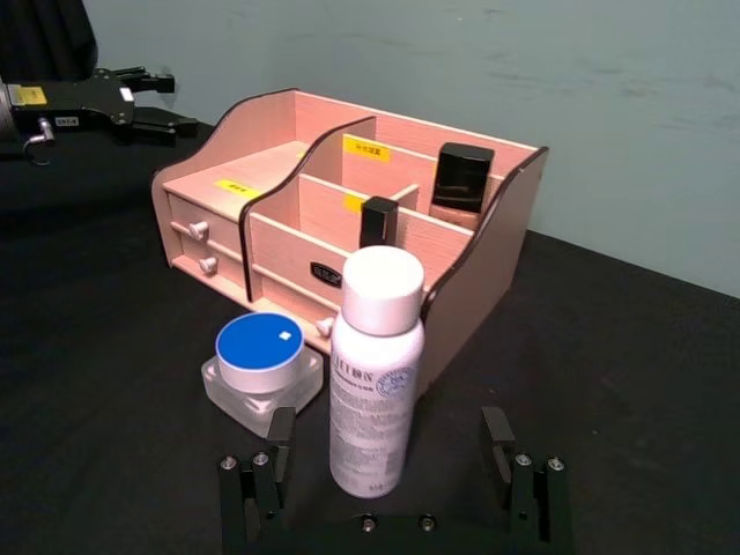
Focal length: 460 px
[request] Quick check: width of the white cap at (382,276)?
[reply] Approximately 3.3 centimeters
